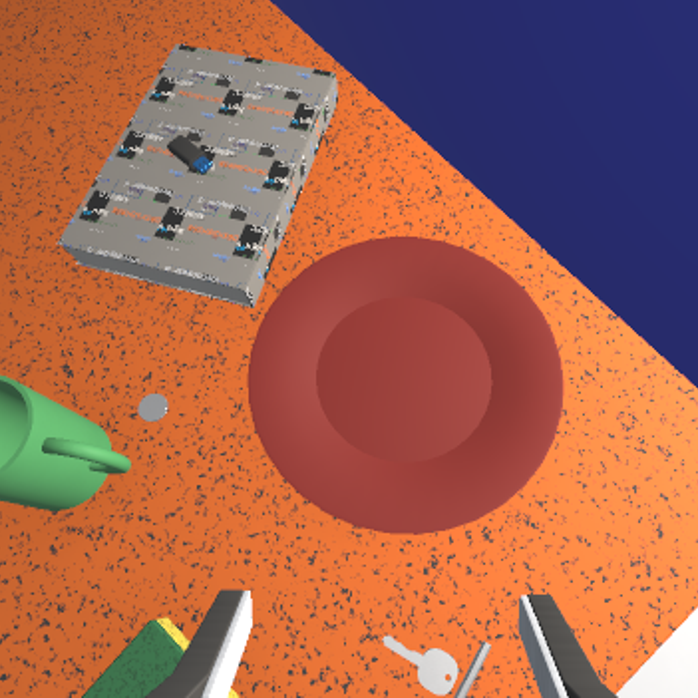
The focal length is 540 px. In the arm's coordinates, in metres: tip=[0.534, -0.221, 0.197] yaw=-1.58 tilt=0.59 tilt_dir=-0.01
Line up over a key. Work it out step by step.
Key: at (428, 667)
Spot straight below the gripper: (383, 589)
Error right in the picture: about 0.028 m
Error up in the picture: about -0.045 m
Picture right, in the arm's axes = (cos(yaw), sin(yaw)) = (cos(-1.58), sin(-1.58)) = (-0.009, -1.000)
Picture up, in the arm's axes = (-sin(yaw), cos(yaw)) = (1.000, -0.009)
Move = error right * picture right + error up * picture up = 0.028 * (-0.009, -1.000) + (-0.045) * (1.000, -0.009) = (-0.045, -0.028) m
New position = tip + move = (0.534, -0.221) + (-0.045, -0.028) = (0.489, -0.249) m
Distance to move = sqrt((-0.045)^2 + (-0.028)^2) = 0.053 m
Lined up already (within 0.02 m)? 0.053 >= 0.02, so no
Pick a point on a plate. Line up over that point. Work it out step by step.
Plate: at (406, 384)
Spot straight below the gripper: (383, 589)
Error right in the picture: about 0.018 m
Error up in the picture: about 0.145 m
Picture right, in the arm's axes = (cos(yaw), sin(yaw)) = (cos(-1.58), sin(-1.58)) = (-0.009, -1.000)
Picture up, in the arm's axes = (-sin(yaw), cos(yaw)) = (1.000, -0.009)
Move = error right * picture right + error up * picture up = 0.018 * (-0.009, -1.000) + 0.145 * (1.000, -0.009) = (0.145, -0.019) m
New position = tip + move = (0.534, -0.221) + (0.145, -0.019) = (0.679, -0.240) m
Distance to move = sqrt(0.145^2 + (-0.019)^2) = 0.146 m
Lined up already (within 0.02 m)? 0.146 >= 0.02, so no
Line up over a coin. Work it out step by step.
Coin: at (154, 406)
Spot straight below the gripper: (383, 589)
Error right in the picture: about -0.179 m
Error up in the picture: about 0.127 m
Picture right, in the arm's axes = (cos(yaw), sin(yaw)) = (cos(-1.58), sin(-1.58)) = (-0.009, -1.000)
Picture up, in the arm's axes = (-sin(yaw), cos(yaw)) = (1.000, -0.009)
Move = error right * picture right + error up * picture up = -0.179 * (-0.009, -1.000) + 0.127 * (1.000, -0.009) = (0.129, 0.178) m
New position = tip + move = (0.534, -0.221) + (0.129, 0.178) = (0.663, -0.043) m
Distance to move = sqrt(0.129^2 + 0.178^2) = 0.220 m
Lined up already (within 0.02 m)? 0.220 >= 0.02, so no
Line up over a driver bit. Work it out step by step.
Driver bit: at (472, 671)
Spot straight below the gripper: (383, 589)
Error right in the picture: about 0.056 m
Error up in the picture: about -0.046 m
Picture right, in the arm's axes = (cos(yaw), sin(yaw)) = (cos(-1.58), sin(-1.58)) = (-0.009, -1.000)
Picture up, in the arm's axes = (-sin(yaw), cos(yaw)) = (1.000, -0.009)
Move = error right * picture right + error up * picture up = 0.056 * (-0.009, -1.000) + (-0.046) * (1.000, -0.009) = (-0.047, -0.056) m
New position = tip + move = (0.534, -0.221) + (-0.047, -0.056) = (0.487, -0.277) m
Distance to move = sqrt((-0.047)^2 + (-0.056)^2) = 0.073 m
Lined up already (within 0.02 m)? 0.073 >= 0.02, so no
